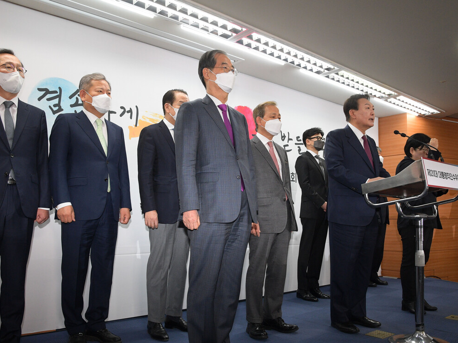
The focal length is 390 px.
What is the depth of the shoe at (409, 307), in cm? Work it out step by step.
Edge pixels: (401, 306), (414, 306)
Physical size across the line of sight: about 11.9 cm
Size in the image = 414 - 401 = 13 px
Depth = focal length * physical size / size in the image = 390 * 11.9 / 13 = 357.0 cm
